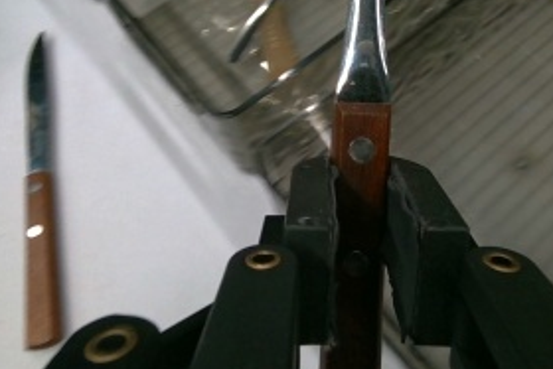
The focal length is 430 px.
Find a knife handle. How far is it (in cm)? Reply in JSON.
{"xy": [42, 253], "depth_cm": 23.2}
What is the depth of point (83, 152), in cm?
26.4
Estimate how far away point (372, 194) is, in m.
0.090
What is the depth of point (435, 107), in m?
0.264
